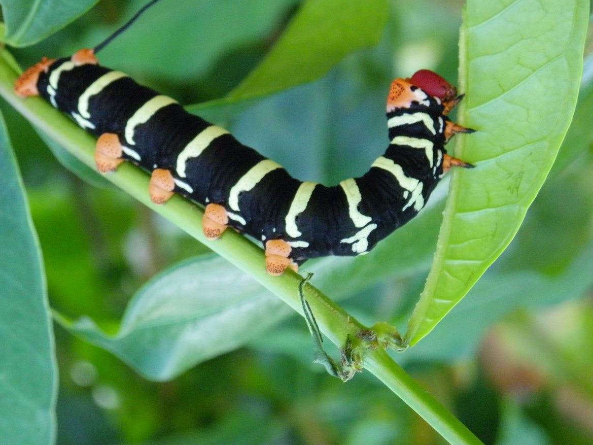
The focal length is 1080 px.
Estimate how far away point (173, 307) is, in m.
0.215
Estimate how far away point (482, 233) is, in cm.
17.9
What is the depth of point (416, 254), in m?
0.216
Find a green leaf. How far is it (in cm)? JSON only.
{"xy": [239, 301], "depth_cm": 21.4}
